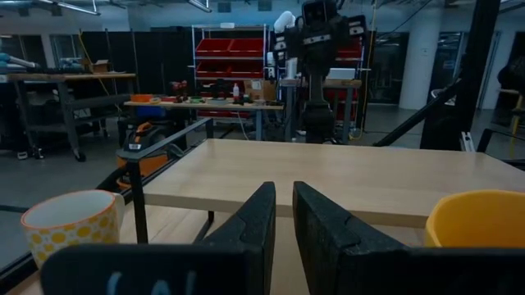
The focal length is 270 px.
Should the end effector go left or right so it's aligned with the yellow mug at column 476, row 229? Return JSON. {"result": "right"}
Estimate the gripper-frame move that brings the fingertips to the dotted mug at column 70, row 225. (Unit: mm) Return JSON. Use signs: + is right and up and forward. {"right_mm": -200, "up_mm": -101, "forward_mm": 118}
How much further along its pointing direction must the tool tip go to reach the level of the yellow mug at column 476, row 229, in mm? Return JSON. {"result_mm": 33}
